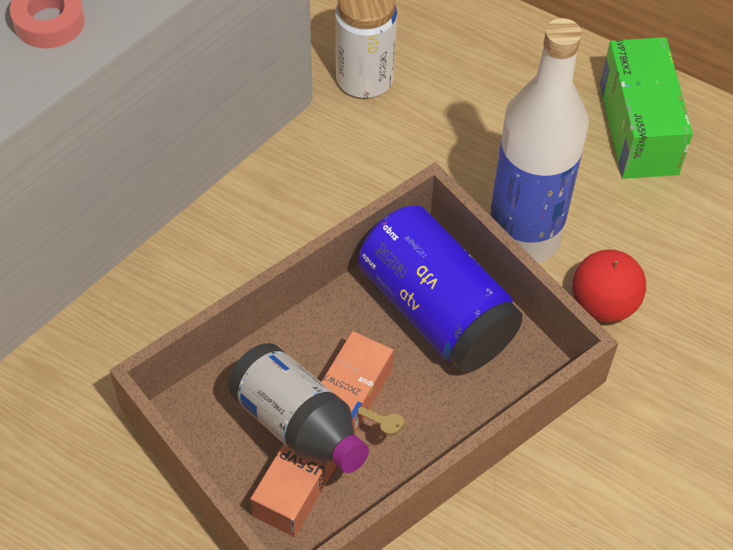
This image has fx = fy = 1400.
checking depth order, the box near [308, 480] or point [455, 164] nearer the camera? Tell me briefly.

The box near [308, 480], it seems.

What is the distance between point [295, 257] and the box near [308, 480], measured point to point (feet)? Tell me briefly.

Approximately 0.7 ft.

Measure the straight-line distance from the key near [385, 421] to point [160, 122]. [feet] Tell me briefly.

Looks like 1.1 ft.

